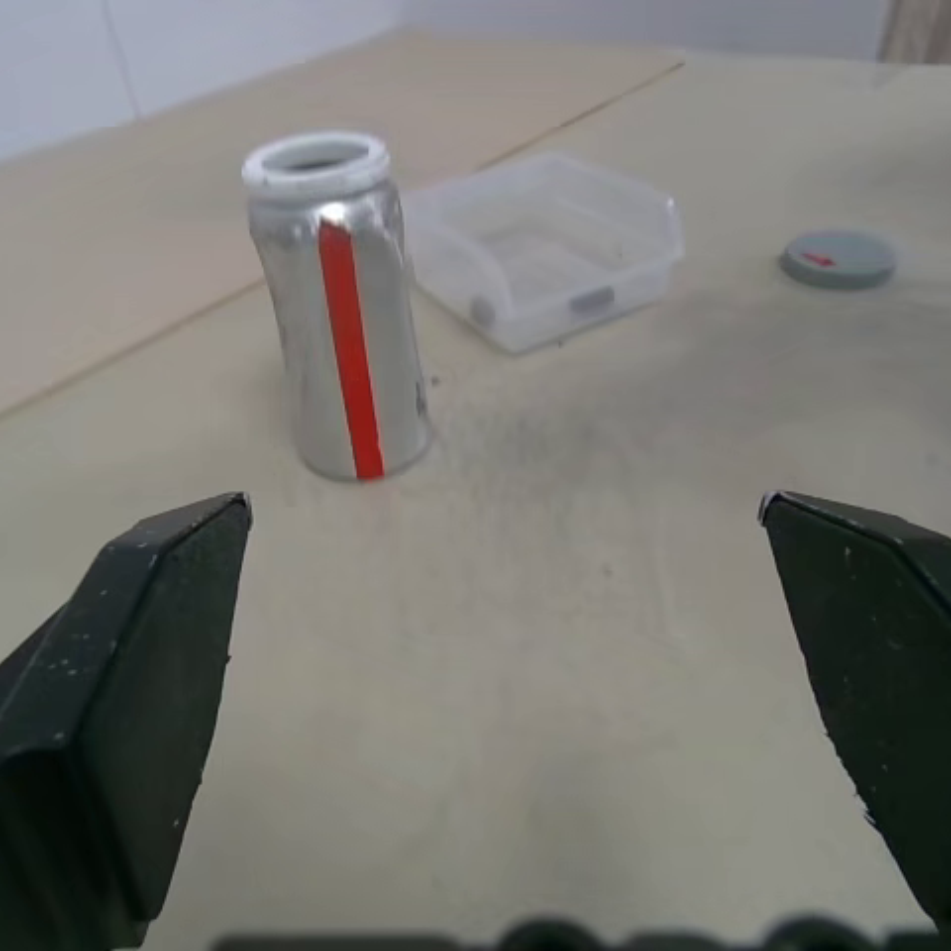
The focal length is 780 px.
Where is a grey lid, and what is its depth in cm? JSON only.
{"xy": [821, 258], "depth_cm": 36.5}
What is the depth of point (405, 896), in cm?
16.4
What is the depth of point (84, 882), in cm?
6.4
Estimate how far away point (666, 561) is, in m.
0.236
